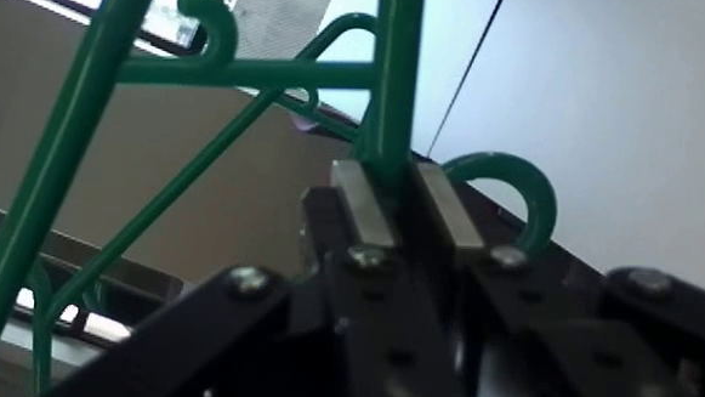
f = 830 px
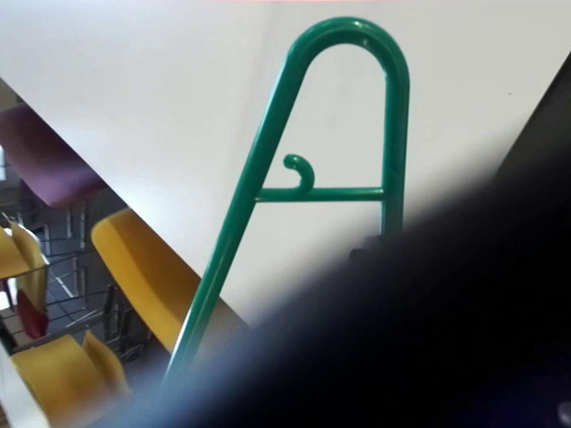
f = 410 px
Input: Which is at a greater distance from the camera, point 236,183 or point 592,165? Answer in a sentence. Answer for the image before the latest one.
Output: Point 236,183 is deeper.
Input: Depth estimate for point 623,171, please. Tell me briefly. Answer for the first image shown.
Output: Somewhere near 1.35 metres.
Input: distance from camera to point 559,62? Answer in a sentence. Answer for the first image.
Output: The camera is 1.63 metres from point 559,62.
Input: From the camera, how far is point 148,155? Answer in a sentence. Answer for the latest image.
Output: That's 0.76 metres.
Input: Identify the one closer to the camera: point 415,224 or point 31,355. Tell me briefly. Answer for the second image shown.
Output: Going with point 415,224.
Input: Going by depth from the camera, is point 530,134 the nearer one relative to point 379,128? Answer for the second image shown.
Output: Yes.
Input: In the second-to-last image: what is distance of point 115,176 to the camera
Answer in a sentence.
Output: Its depth is about 3.61 metres.
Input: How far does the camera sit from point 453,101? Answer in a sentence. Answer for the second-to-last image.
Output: The depth is 2.00 metres.
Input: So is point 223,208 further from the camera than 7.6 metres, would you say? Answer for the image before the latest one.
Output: No.
